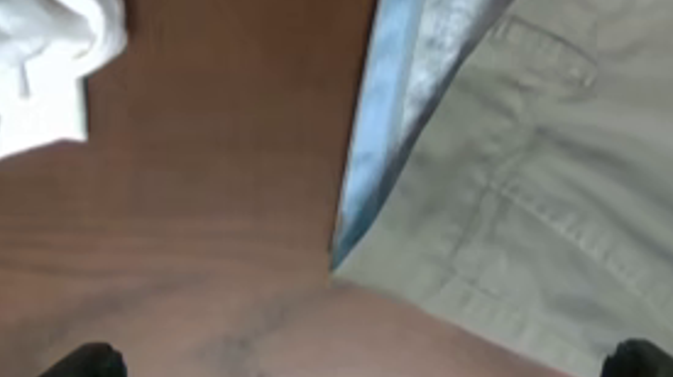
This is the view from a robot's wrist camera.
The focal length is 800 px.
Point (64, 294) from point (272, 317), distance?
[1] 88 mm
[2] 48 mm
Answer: [1]
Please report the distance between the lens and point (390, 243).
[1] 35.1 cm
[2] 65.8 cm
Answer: [1]
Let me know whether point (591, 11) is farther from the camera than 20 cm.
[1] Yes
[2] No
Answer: [1]
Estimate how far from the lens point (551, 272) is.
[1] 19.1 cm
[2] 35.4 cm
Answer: [2]
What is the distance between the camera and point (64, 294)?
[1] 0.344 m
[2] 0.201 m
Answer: [1]
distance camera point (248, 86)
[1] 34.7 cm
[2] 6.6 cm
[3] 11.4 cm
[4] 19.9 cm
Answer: [1]
